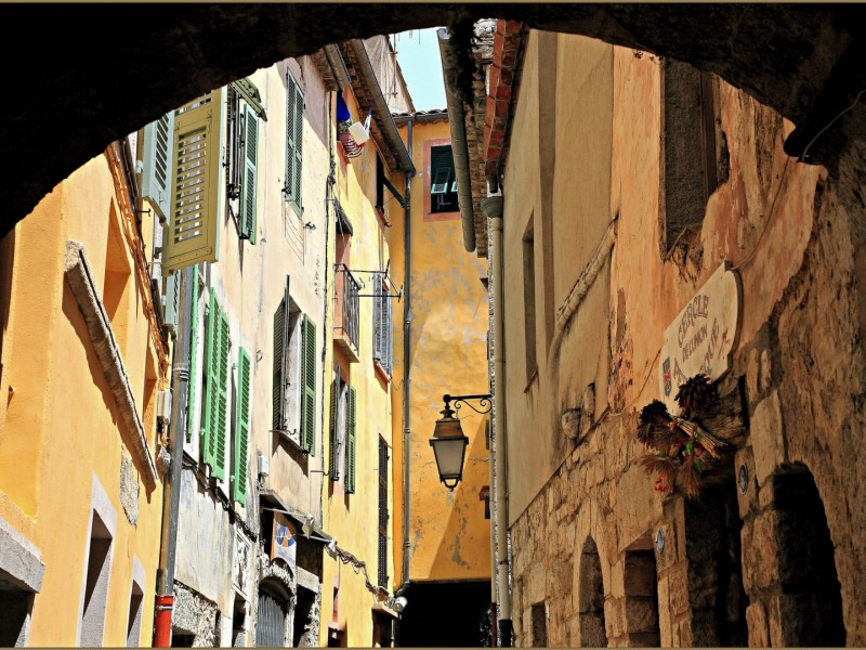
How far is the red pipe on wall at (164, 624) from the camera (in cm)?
775.0
